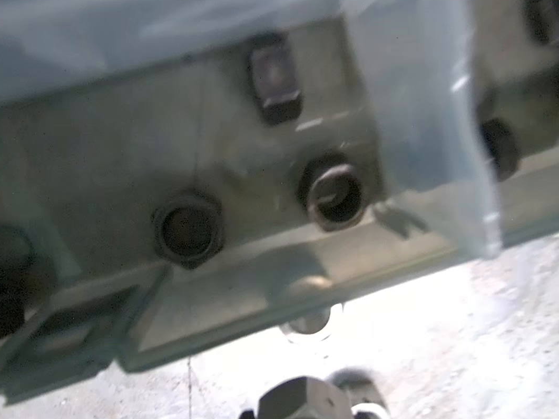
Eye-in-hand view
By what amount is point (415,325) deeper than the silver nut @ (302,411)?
6.1 centimeters
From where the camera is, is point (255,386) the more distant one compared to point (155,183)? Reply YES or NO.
YES
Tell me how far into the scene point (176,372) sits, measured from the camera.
13.4 centimeters
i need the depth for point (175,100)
11.4 centimeters
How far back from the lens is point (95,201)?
11.7 centimeters
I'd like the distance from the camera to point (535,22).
11.8 centimeters
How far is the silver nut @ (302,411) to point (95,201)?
8.7 centimeters
